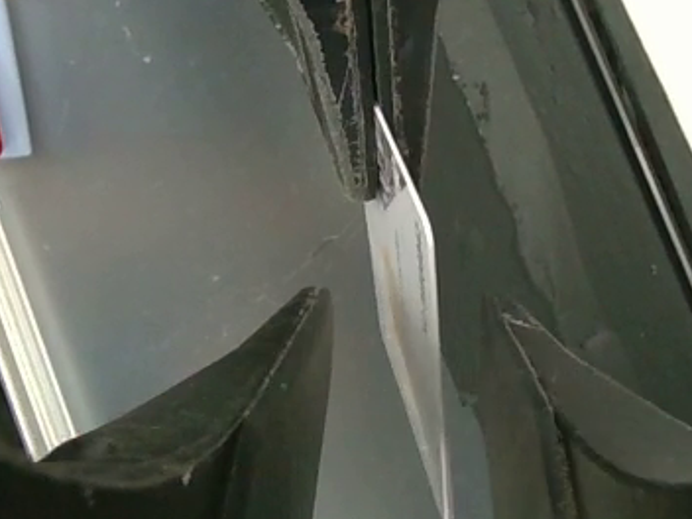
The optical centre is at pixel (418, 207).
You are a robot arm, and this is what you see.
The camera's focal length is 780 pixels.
### Find the displacement vector from the gripper fingertips to the white credit card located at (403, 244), in centimetres, with components along the camera axes, x forward, y right, z down.
(-1.9, 0.0, -1.2)

